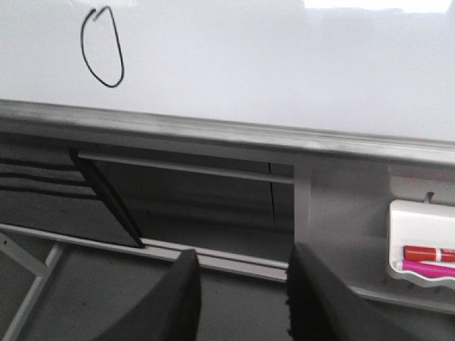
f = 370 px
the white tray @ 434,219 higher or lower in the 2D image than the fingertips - Higher
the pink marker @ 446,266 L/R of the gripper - Right
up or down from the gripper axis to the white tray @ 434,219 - Down
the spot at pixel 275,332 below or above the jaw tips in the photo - Below
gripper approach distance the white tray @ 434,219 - 273 millimeters
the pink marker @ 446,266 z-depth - 396 millimeters
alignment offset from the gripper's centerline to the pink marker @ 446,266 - 216 millimeters to the right, then 160 millimeters down
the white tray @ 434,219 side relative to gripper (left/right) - Right
